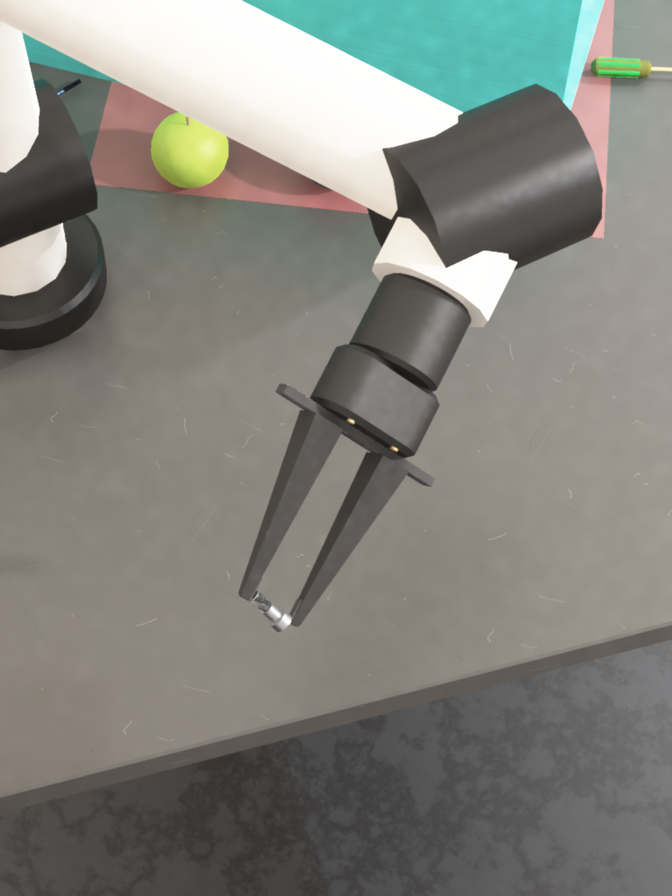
**Check the photo: how much farther is pixel (578, 711) than pixel (83, 210)?**
around 66 cm

**Find the distance between pixel (523, 271) and the camera.**
around 131 cm

**Depth to the bolt at (271, 612), please.**
around 97 cm

**Depth to the screwdriver at (624, 67), please.**
around 141 cm

**Next, the distance between pixel (578, 711) and the bolt at (271, 612).**
around 95 cm

**Compared with pixel (531, 695), is pixel (482, 199) farther from the camera?**
no

